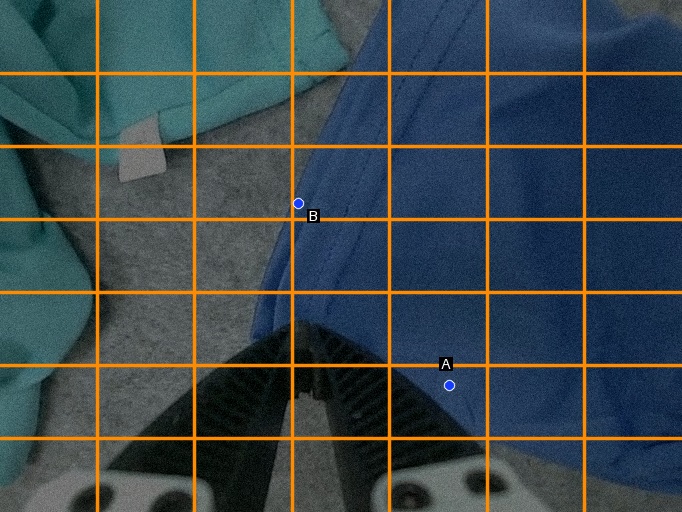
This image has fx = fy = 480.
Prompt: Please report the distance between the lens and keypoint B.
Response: From the lens, keypoint B is about 0.148 m away.

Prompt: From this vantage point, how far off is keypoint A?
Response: The distance between the camera and keypoint A comes out to 0.162 m.

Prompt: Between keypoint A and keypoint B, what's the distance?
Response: The Euclidean distance from keypoint A to keypoint B measures 0.078 m.

